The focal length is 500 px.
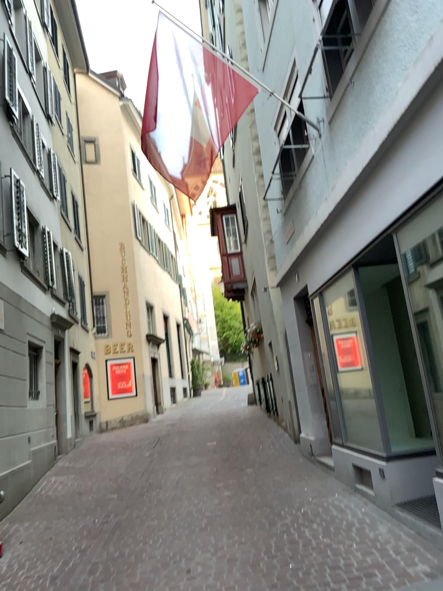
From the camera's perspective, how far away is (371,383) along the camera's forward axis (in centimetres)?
465

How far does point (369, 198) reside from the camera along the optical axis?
4211 mm

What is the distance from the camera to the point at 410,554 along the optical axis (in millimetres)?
3566

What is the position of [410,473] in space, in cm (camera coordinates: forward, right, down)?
(445, 169, 161)

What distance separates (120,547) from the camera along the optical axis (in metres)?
4.66

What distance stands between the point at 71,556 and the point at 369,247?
12.9 feet

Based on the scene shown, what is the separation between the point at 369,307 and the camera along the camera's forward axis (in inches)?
185

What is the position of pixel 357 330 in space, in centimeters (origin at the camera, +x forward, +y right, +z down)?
(493, 135, 36)

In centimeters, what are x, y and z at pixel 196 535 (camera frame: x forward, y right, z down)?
(465, -25, 227)

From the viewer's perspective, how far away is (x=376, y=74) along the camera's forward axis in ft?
12.5

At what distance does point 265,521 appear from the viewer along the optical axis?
4723 mm

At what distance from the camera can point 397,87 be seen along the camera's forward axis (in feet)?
10.9

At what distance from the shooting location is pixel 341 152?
15.2 ft

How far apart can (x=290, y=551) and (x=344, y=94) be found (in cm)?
408

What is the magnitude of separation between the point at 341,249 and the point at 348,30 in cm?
195
